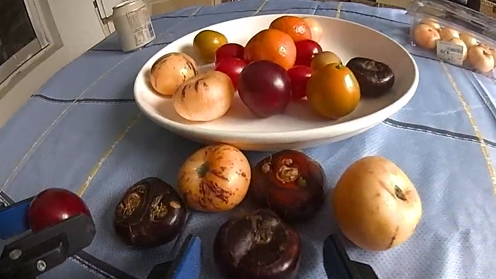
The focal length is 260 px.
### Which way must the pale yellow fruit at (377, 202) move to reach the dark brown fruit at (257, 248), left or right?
left

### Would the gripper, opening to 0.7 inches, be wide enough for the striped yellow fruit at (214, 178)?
no

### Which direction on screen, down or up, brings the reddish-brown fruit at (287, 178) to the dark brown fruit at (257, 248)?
down

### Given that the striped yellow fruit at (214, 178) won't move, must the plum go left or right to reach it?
right

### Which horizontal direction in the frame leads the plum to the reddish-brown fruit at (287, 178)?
right

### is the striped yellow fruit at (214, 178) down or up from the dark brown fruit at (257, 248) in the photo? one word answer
up

